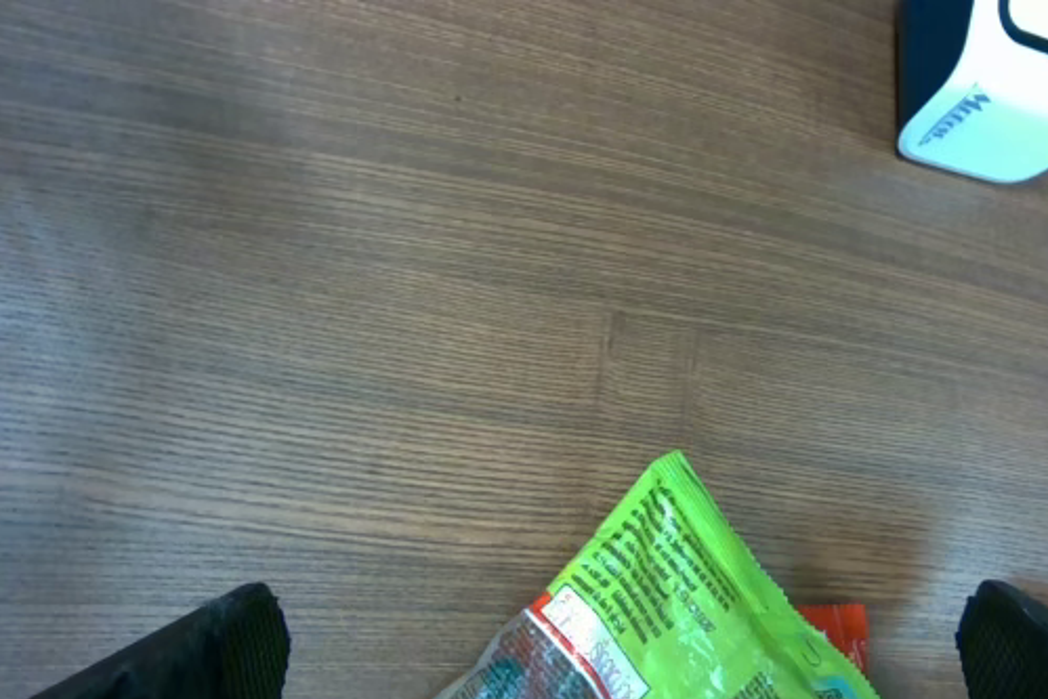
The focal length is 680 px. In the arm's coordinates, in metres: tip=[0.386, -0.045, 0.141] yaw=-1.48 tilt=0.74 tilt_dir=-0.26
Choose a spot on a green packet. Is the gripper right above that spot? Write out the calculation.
Green packet: pixel (660, 660)
Where the gripper would land: (493, 573)
Gap right in the image ≈ 0.054 m
Gap up in the image ≈ -0.028 m
Image right, in the arm's axes = (cos(yaw), sin(yaw)) = (cos(-1.48), sin(-1.48)) = (0.091, -0.996)
Image up, in the arm's axes = (-sin(yaw), cos(yaw)) = (0.996, 0.091)
Move = gap right · image right + gap up · image up = 0.054 · (0.091, -0.996) + (-0.028) · (0.996, 0.091) = (-0.023, -0.056) m
New position = tip + move = (0.386, -0.045) + (-0.023, -0.056) = (0.363, -0.101) m
Distance to move = √((-0.023)² + (-0.056)²) = 0.061 m
Lined up (within 0.02 m)? 0.061 ≥ 0.02, so no
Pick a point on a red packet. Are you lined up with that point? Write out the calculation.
Red packet: pixel (839, 618)
Where the gripper would land: (493, 573)
Gap right in the image ≈ 0.137 m
Gap up in the image ≈ -0.018 m
Image right, in the arm's axes = (cos(yaw), sin(yaw)) = (cos(-1.48), sin(-1.48)) = (0.091, -0.996)
Image up, in the arm's axes = (-sin(yaw), cos(yaw)) = (0.996, 0.091)
Move = gap right · image right + gap up · image up = 0.137 · (0.091, -0.996) + (-0.018) · (0.996, 0.091) = (-0.005, -0.138) m
New position = tip + move = (0.386, -0.045) + (-0.005, -0.138) = (0.381, -0.183) m
Distance to move = √((-0.005)² + (-0.138)²) = 0.138 m
Lined up (within 0.02 m)? 0.138 ≥ 0.02, so no
